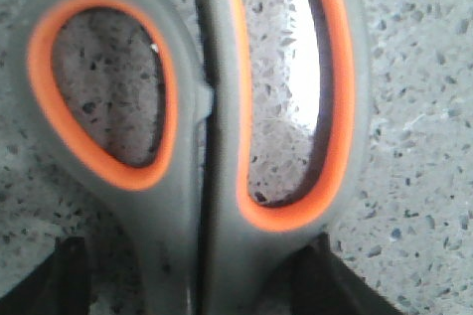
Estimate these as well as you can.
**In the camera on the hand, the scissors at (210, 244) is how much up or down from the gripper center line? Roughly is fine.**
Up 8 mm.

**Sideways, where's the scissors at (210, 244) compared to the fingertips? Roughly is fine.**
Right 4 mm.

